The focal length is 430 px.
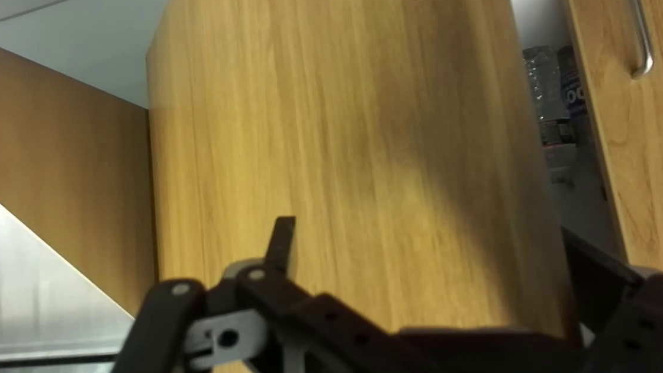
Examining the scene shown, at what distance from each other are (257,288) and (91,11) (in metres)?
1.111

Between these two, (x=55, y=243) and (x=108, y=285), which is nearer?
(x=55, y=243)

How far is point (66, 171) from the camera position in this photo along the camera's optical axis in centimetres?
37.1

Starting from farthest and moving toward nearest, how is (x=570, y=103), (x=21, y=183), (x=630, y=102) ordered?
(x=570, y=103) > (x=630, y=102) > (x=21, y=183)

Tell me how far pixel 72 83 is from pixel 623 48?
0.498 meters

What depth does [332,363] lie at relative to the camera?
83 millimetres

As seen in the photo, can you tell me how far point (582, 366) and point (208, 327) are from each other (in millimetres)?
82

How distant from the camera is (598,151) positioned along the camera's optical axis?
392 mm

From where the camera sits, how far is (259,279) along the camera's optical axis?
11.4cm

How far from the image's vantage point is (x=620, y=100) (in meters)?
0.383

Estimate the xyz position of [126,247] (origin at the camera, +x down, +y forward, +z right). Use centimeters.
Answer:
(6.0, 42.3, -20.0)

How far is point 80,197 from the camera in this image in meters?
0.381

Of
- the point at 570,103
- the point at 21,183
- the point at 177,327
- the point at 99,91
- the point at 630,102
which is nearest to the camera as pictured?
the point at 177,327

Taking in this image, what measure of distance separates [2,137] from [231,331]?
313 millimetres

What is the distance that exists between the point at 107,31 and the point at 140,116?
2.086 ft

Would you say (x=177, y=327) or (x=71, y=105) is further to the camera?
(x=71, y=105)

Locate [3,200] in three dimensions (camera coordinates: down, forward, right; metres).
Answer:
(0.010, 0.317, -0.240)

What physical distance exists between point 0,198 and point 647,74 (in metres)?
0.532

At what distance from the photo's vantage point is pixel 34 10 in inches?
40.49

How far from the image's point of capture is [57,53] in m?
1.001

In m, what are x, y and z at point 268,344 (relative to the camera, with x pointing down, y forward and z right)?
(0.042, 0.117, -0.017)

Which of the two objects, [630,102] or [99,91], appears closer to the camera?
[630,102]

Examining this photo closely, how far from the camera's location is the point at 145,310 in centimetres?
10.1
